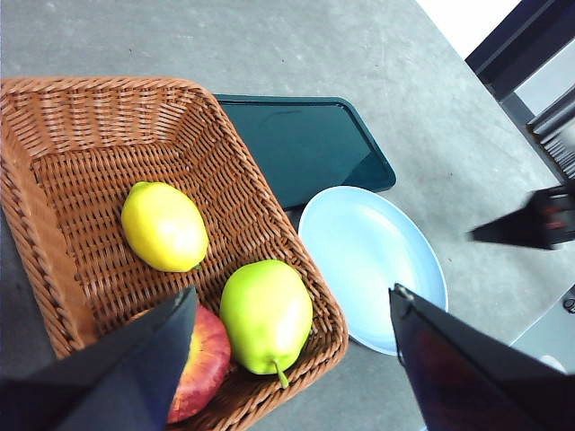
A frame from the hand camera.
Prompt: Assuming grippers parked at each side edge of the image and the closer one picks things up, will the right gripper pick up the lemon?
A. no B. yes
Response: A. no

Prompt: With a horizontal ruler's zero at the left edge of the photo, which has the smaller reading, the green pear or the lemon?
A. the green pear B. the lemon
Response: B. the lemon

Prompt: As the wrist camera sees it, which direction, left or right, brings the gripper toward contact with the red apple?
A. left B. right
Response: A. left

